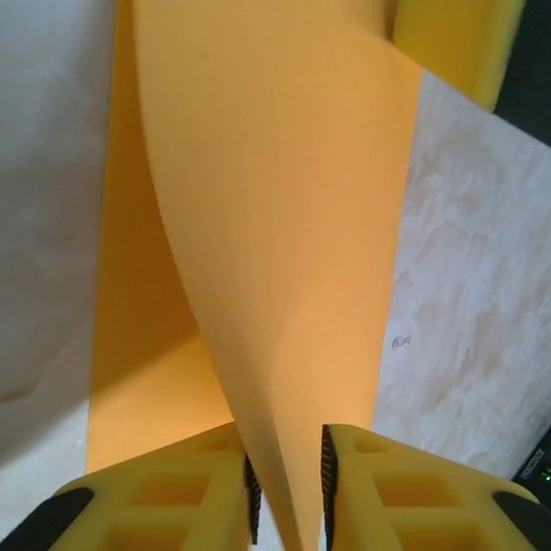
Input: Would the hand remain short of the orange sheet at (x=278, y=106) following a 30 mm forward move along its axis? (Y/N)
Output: Y
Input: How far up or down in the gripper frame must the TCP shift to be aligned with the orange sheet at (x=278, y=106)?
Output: up by 61 mm
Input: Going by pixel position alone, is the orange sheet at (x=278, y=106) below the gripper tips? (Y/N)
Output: N
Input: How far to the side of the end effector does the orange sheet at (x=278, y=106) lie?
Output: left by 4 mm
